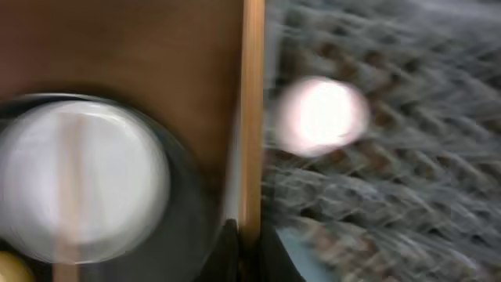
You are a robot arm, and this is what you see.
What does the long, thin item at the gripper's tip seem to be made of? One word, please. Wood
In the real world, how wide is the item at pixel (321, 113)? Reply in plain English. Width-wise, the item at pixel (321, 113) comes in at 11.7 centimetres.
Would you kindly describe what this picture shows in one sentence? In this blurry photo, a black gripper at the bottom edge is in line with a long tan stick, with a round white object and another tan stick on the left, and a pale pinkish round shape on a mottled grey surface on the right.
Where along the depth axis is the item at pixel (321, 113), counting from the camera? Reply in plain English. The distance between the camera and the item at pixel (321, 113) comes out to 31.2 centimetres.
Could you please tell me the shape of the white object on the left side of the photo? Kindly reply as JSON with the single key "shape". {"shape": "round"}
